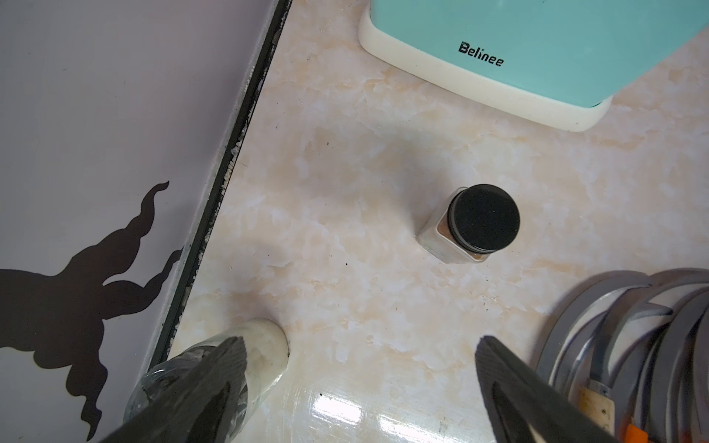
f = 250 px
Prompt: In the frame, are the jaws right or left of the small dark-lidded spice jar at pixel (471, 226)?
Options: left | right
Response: left

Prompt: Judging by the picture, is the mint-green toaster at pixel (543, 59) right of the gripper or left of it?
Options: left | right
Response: right

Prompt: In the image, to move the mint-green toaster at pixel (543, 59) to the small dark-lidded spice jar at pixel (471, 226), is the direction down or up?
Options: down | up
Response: down

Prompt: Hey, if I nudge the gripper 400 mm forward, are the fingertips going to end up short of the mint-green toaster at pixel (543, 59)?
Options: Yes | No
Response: No

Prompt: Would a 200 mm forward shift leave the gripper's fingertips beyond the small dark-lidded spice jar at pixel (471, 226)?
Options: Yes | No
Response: Yes

